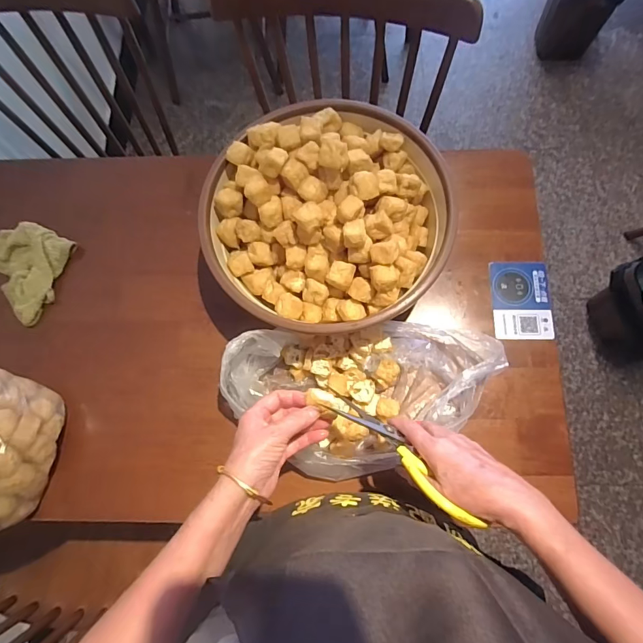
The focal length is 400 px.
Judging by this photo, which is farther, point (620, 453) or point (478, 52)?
point (478, 52)

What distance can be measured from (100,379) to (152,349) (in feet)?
0.326

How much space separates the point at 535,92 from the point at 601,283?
86.3 cm

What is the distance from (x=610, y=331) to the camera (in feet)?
4.375

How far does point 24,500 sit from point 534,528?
620mm

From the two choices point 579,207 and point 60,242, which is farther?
point 579,207

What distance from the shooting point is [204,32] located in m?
1.947

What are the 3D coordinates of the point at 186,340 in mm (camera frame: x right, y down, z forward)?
(-207, 30, 629)

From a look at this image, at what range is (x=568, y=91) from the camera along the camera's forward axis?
64.25 inches

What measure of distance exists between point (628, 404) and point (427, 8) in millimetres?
1324

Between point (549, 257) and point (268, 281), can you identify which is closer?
point (268, 281)

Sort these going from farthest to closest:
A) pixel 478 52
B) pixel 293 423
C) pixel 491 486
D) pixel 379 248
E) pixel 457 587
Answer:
pixel 478 52 → pixel 379 248 → pixel 293 423 → pixel 491 486 → pixel 457 587

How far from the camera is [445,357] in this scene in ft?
1.898

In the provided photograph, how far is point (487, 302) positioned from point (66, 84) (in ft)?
3.185

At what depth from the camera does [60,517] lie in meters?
0.592

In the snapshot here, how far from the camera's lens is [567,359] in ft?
4.389

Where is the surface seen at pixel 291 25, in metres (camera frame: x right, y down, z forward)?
(-0.051, -0.531, 0.726)

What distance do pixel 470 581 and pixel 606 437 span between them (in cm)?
135.5

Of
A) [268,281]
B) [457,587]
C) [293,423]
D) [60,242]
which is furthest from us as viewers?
[60,242]

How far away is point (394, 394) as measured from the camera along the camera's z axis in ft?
1.940

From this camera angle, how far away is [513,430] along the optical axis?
566mm

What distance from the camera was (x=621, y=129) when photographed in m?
1.585

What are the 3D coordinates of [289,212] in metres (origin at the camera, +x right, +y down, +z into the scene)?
(-0.042, -0.145, 0.535)
